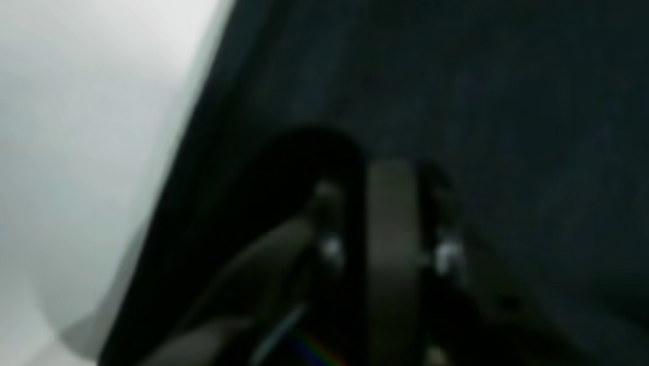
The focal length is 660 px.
dist the surface at [99, 143] to the surface at [579, 47]:
5.8 inches
foreground pick, the surface at [560, 57] vs the surface at [390, 198]:
the surface at [390, 198]
camera range to the surface at [422, 143]:
7.4 inches
camera distance the surface at [579, 47] minus the surface at [99, 143]:
1.1 inches
estimated depth of the surface at [280, 263]:
3.6 inches
the surface at [270, 85] depth value:
7.4 inches
Euclidean distance the surface at [560, 57] to the surface at [390, 198]:
4.9 inches
